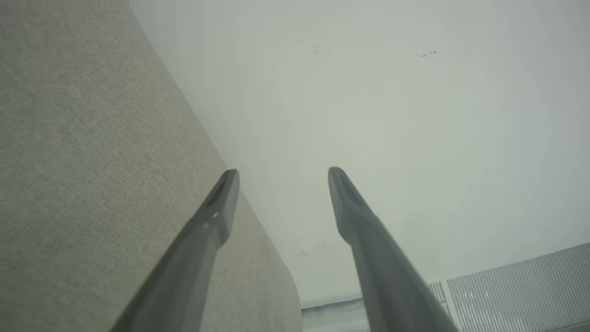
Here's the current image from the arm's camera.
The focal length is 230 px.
(1) Next: pixel <59, 221> or pixel <114, 59>, which is closer to the camera? Tell me briefly.
Solution: Comparing how far pixel <59, 221> and pixel <114, 59> are from the camera, the nearer is pixel <59, 221>.
(2) What's the depth to pixel <511, 161>? Round it. Tell me briefly.
Solution: The camera is separated from pixel <511, 161> by 74 cm.
(3) I want to know how far pixel <374, 68> is from pixel <59, 221>. Round it. Tell me briefly.
Solution: The estimated distance from pixel <59, 221> to pixel <374, 68> is 60 cm.
(4) Answer this for the image: pixel <368, 52> closer to the camera than pixel <131, 246>?
Solution: no
(5) Range to pixel <374, 68>? Round it. Tell me briefly.
Solution: Relative to the camera, pixel <374, 68> sits at a depth of 55 cm.
(6) Checking: how far is pixel <71, 216> from my camera right now? Round it. Tell me briefly.
Solution: Relative to the camera, pixel <71, 216> sits at a depth of 15 cm.
